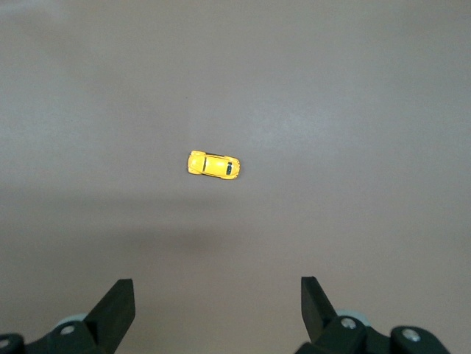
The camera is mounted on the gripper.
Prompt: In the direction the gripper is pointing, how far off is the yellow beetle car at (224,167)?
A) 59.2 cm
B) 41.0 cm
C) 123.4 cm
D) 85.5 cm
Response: B

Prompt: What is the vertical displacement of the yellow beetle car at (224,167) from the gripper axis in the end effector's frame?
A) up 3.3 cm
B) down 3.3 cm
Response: A

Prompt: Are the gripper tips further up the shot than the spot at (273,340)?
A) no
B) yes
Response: B

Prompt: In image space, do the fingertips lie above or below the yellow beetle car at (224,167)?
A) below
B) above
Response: A

